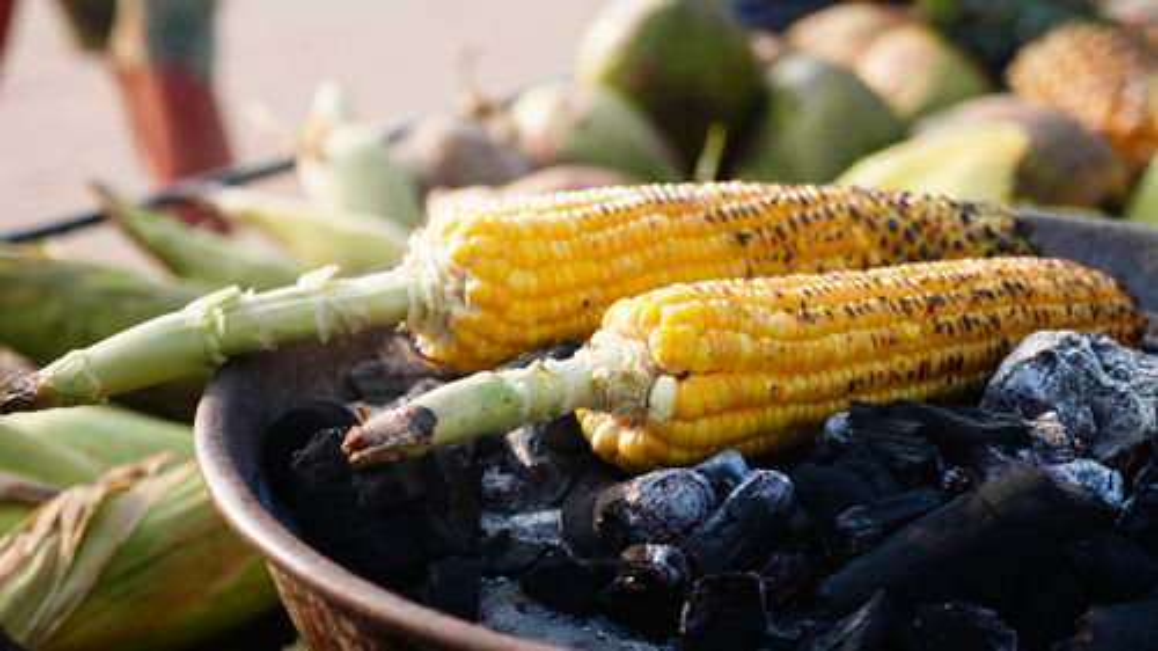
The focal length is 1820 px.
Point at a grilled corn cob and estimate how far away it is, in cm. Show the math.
Location: (767, 355)
Edge pixels: (343, 445), (1122, 293)
Apparent size = √((1122 − 343)² + (445 − 293)²) = 794 px
True size ≈ 24.2 cm
Distance from the camera = focal length × true size / apparent size = 1820 × 24.2 / 794 = 55.5 cm
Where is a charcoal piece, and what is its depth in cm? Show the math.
Location: (971, 545)
Edge pixels: (823, 598), (1096, 499)
Apparent size = √((1096 − 823)² + (598 − 499)²) = 290 px
True size ≈ 7.8 cm
Distance from the camera = focal length × true size / apparent size = 1820 × 7.8 / 290 = 49.0 cm
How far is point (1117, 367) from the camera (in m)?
0.566
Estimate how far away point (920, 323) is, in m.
0.583
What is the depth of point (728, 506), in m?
0.512
